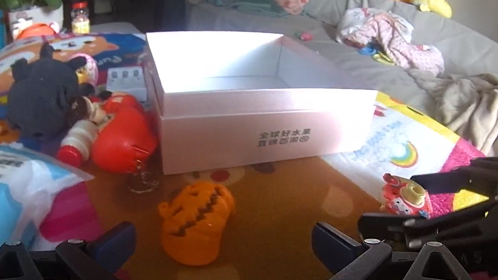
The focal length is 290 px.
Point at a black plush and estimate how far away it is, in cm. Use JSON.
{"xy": [41, 97], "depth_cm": 21.2}
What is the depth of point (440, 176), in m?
0.20
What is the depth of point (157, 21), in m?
2.17
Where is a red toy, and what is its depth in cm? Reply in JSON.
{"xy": [122, 136], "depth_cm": 18.6}
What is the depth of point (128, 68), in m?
0.37
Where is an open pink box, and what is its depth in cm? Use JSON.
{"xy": [260, 116], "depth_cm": 20.7}
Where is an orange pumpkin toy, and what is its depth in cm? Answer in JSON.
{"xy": [196, 220], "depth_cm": 15.5}
